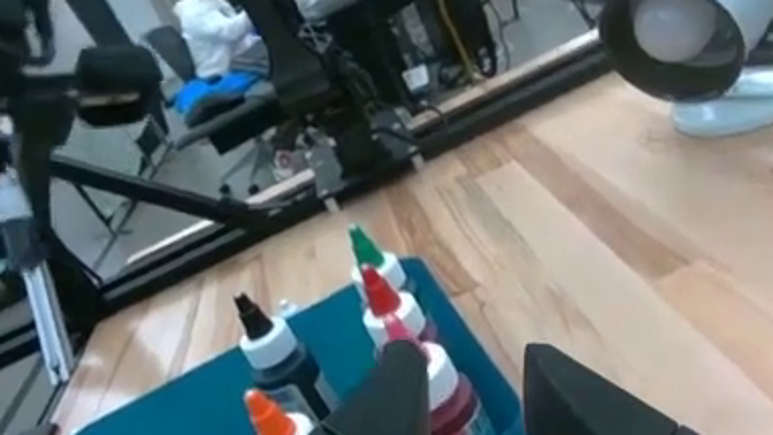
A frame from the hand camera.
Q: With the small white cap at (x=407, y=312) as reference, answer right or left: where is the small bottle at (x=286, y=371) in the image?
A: Left
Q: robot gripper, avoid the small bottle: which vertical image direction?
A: Up
